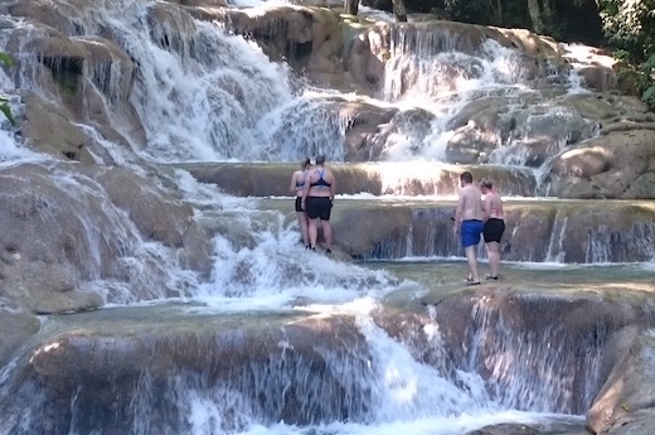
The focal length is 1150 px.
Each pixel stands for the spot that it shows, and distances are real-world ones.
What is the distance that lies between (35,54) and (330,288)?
688cm

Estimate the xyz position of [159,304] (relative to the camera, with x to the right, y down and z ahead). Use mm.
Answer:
(-1839, 946, 12769)

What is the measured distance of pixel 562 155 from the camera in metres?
18.2

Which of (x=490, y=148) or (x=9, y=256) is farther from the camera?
(x=490, y=148)

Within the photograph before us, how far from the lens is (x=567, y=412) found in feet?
35.3

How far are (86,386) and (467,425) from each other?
3.37 m

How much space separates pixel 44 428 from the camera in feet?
32.9

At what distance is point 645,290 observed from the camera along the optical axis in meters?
11.2

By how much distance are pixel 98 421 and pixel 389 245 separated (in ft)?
19.4

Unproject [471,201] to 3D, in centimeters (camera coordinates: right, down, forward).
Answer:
(158, -18, 1255)

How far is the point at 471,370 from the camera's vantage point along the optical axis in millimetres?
11060

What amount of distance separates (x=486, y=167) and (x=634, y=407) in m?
8.40

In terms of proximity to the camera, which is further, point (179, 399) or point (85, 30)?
point (85, 30)

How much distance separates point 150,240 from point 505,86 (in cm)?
1015

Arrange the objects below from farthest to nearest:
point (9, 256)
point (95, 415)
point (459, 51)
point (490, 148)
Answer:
point (459, 51)
point (490, 148)
point (9, 256)
point (95, 415)

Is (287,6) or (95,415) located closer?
(95,415)

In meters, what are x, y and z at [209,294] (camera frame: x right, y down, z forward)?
(-1.36, 0.89, 13.49)

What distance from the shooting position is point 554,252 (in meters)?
15.1

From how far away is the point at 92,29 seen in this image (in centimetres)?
1956

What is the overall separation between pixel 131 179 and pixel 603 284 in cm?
607

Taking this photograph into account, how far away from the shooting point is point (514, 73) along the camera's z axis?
74.4ft

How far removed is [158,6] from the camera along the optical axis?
69.2 ft

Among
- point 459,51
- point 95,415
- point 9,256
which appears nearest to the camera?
point 95,415
